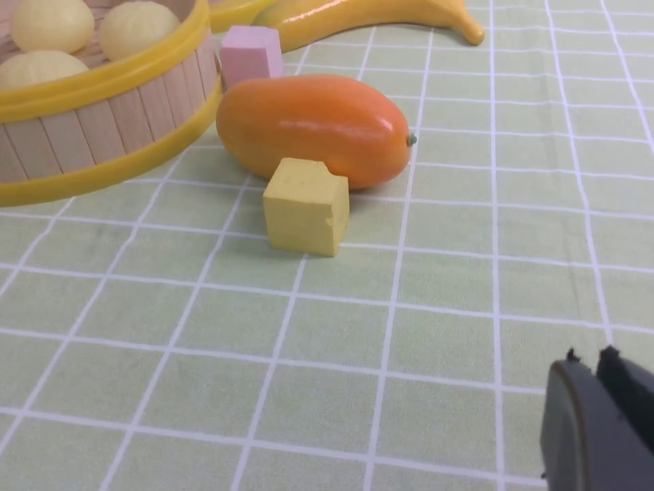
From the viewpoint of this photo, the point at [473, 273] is 318 millimeters away.
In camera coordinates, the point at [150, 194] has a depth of 380 millimeters.
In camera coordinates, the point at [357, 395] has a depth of 267 millimeters.
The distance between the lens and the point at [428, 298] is 308 millimeters.
